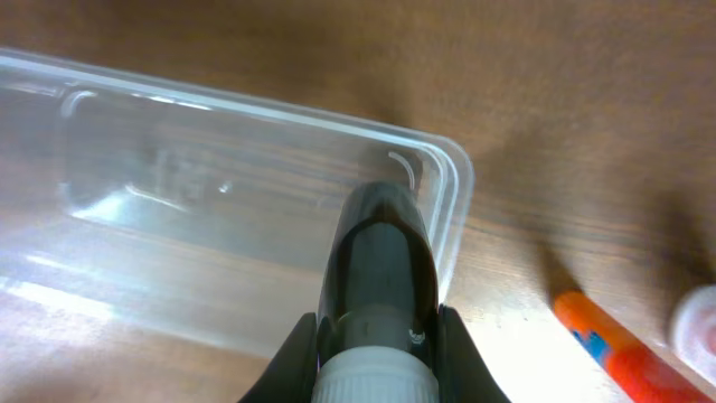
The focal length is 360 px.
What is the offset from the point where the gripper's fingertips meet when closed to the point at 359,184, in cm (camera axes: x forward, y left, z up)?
(18.4, -0.4, 4.7)

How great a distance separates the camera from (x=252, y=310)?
1.006ft

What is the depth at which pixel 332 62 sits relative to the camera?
0.266 metres

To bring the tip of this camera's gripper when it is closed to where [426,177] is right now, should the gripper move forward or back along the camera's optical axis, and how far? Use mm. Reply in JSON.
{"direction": "forward", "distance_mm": 179}

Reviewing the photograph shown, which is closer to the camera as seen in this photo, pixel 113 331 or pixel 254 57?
pixel 254 57

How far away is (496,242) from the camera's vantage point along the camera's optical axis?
27.6cm

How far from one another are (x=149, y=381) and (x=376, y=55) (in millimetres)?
345

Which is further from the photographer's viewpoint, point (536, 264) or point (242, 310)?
point (242, 310)

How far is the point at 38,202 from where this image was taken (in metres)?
0.310

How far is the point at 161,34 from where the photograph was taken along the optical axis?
27.6 centimetres

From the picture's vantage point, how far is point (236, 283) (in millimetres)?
304

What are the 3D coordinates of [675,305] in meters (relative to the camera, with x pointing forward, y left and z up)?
(0.271, -0.241, -0.079)

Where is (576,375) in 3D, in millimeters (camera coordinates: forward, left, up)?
(288, -178, -140)

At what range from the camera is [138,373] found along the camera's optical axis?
329 millimetres

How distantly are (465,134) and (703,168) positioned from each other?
0.547 ft

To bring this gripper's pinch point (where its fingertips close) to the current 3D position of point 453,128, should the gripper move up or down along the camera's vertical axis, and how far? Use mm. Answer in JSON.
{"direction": "up", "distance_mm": 88}

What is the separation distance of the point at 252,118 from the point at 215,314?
0.169m

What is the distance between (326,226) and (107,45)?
22.2 cm

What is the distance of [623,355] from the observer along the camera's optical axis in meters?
0.202

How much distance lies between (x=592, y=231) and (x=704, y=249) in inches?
3.12

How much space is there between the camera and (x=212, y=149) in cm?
28.5

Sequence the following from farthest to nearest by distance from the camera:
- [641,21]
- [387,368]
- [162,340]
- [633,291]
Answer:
[162,340]
[633,291]
[641,21]
[387,368]

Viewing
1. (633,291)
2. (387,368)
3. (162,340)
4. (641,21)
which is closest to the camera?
(387,368)

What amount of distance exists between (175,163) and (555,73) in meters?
0.294

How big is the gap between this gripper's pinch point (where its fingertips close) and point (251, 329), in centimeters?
24.4

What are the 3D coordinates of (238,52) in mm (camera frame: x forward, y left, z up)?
(272, 87, 111)

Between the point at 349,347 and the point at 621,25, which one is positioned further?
the point at 621,25
